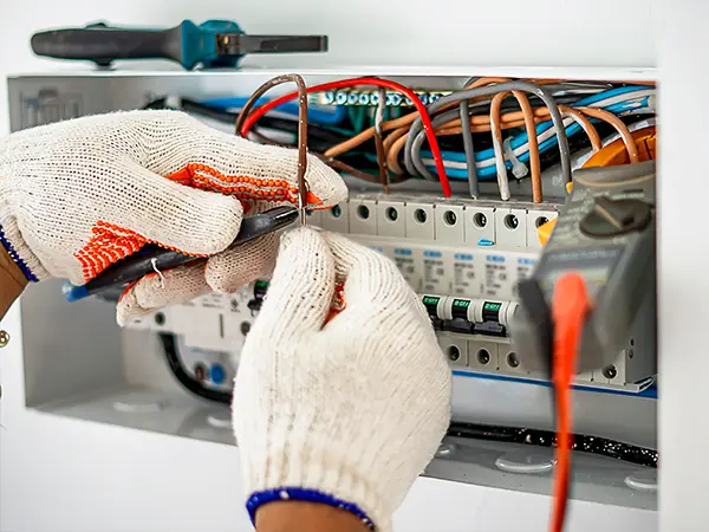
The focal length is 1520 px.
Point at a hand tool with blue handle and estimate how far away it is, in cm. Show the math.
Position in the image: (168, 44)
Edge pixels: (33, 44), (326, 44)
Span in pixels = 326 - 33 = 293 px
Real span ≈ 18.0 cm
Distance = focal length × real span / span in pixels = 1520 × 18.0 / 293 = 93.4 cm
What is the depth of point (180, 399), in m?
1.012
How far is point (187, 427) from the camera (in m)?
0.947
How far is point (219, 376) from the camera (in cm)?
100.6
